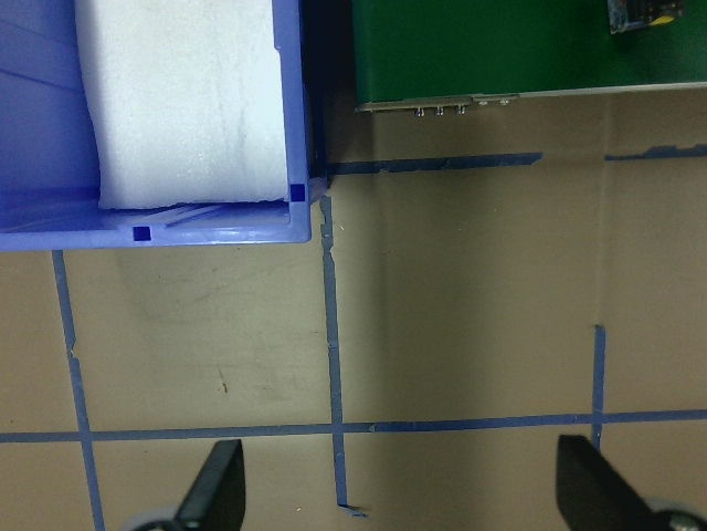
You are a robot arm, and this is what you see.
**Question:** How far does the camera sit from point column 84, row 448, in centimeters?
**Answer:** approximately 49.1 centimeters

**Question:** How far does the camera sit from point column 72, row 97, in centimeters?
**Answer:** approximately 38.4 centimeters

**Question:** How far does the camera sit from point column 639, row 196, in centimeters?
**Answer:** approximately 43.5 centimeters

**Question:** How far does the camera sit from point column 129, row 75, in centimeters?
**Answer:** approximately 39.2 centimeters

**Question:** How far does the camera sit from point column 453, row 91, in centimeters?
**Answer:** approximately 35.2 centimeters

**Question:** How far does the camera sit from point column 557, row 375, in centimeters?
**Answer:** approximately 46.8 centimeters

